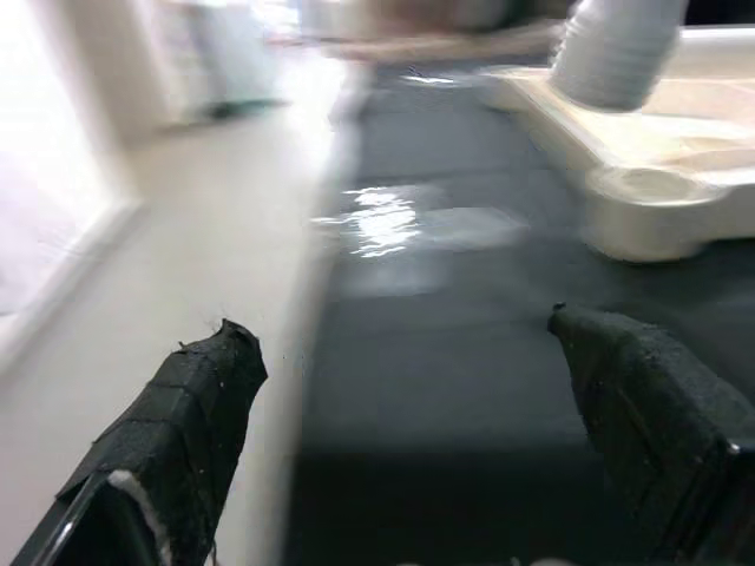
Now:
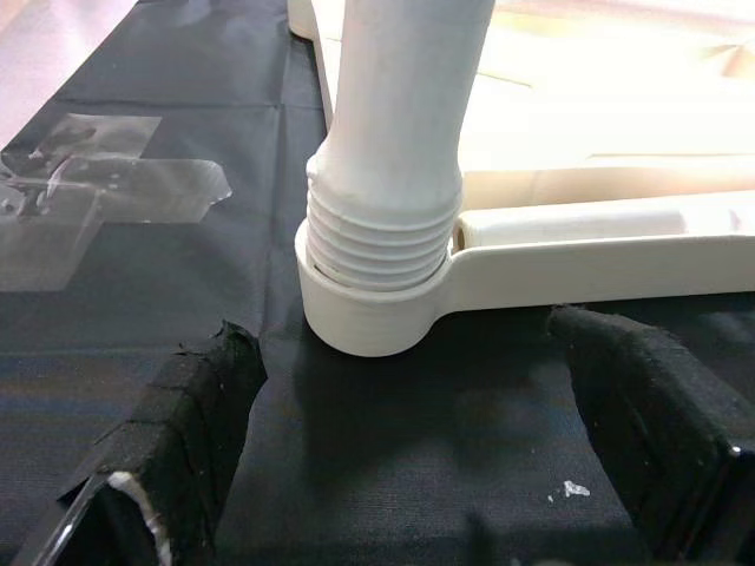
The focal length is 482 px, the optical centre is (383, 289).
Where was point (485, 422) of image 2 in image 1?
out of view
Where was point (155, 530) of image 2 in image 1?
on the gripper
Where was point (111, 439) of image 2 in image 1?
on the gripper
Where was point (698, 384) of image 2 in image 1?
on the gripper
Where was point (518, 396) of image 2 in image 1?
out of view
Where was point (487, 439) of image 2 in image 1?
out of view
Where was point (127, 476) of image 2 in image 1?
on the gripper
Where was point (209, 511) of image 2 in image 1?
on the gripper
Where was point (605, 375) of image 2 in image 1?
on the gripper
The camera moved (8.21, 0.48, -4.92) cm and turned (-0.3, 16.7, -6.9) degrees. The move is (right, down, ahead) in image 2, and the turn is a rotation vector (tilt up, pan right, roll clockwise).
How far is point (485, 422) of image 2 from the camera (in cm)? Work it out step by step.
Same point in image 1: out of view, so can't triangulate
Depth by eye ≈ 18.1 cm
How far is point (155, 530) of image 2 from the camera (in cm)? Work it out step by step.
Same point in image 1: it moves with the camera, so can't triangulate
Depth by eye ≈ 6.3 cm
